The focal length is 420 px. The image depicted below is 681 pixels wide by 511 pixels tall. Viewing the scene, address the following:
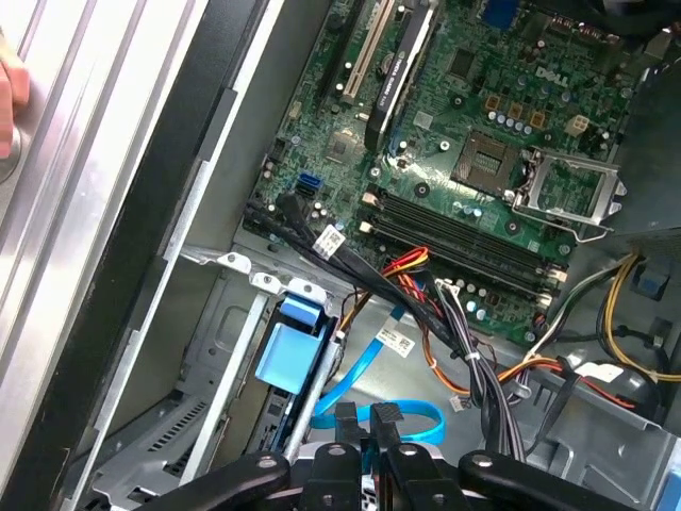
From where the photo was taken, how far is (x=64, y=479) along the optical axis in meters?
0.172

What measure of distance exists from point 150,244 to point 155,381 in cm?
14.6

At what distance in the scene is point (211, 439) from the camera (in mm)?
188

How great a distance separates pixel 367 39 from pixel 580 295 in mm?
250

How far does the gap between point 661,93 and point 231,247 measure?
342mm

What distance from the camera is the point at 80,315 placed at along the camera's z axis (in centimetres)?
16.9

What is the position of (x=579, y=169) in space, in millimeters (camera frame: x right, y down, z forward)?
(186, -70, 323)

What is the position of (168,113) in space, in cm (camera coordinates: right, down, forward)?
(-6.9, -6.0, 17.0)

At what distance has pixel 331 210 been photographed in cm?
32.5

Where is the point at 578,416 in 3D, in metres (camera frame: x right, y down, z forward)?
(0.138, 0.090, 0.240)

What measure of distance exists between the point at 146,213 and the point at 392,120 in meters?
0.164

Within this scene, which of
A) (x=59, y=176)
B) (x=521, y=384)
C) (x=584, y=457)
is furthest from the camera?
(x=59, y=176)

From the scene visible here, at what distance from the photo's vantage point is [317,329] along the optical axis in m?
0.197

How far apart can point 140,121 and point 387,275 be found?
0.246 m

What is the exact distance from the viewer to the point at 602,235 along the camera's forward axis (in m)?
0.298

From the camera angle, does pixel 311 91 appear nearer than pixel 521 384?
No

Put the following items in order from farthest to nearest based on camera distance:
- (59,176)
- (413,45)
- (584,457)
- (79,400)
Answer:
1. (59,176)
2. (413,45)
3. (584,457)
4. (79,400)

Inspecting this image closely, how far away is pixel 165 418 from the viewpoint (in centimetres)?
27.1

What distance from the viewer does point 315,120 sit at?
325mm

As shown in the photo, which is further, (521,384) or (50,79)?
(50,79)

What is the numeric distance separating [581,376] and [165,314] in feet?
0.827

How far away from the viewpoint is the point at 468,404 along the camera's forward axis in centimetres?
32.6
